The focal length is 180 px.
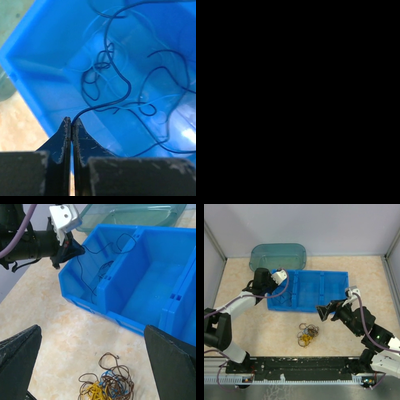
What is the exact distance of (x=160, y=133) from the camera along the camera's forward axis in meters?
0.227

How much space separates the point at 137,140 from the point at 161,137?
0.098 feet

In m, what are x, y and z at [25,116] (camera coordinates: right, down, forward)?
(-0.130, 0.033, 0.302)

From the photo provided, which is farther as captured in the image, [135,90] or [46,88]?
[135,90]

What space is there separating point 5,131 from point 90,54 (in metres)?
0.218

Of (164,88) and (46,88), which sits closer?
(46,88)

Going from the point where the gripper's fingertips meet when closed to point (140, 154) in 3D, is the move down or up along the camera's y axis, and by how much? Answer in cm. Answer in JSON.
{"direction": "down", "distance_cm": 5.3}

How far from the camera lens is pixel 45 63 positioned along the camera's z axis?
0.738ft

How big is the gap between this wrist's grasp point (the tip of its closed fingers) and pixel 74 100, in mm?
86

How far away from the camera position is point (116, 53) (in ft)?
0.794

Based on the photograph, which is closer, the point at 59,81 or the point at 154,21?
the point at 154,21

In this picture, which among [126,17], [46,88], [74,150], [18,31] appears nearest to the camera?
[74,150]

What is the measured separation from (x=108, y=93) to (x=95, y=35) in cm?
8.3

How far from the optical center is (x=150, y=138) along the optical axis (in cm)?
23.1

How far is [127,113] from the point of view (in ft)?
0.787

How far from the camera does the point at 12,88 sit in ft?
0.944

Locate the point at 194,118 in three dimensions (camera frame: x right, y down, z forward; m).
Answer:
(0.108, 0.023, 0.216)

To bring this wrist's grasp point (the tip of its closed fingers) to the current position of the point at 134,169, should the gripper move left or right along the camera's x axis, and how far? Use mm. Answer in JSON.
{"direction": "right", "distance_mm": 29}

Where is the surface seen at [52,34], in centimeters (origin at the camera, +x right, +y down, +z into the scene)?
(-5.1, -7.2, 19.3)

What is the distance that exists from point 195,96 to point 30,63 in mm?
194

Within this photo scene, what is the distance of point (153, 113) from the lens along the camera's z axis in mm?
229

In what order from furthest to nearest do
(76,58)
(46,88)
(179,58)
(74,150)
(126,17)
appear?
(76,58) → (126,17) → (179,58) → (46,88) → (74,150)

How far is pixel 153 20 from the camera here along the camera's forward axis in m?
0.185

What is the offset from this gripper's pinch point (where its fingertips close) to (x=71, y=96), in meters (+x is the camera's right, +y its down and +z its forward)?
(-0.015, -0.021, 0.086)

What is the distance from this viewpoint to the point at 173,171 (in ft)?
0.117

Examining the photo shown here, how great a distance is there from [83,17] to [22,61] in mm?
87
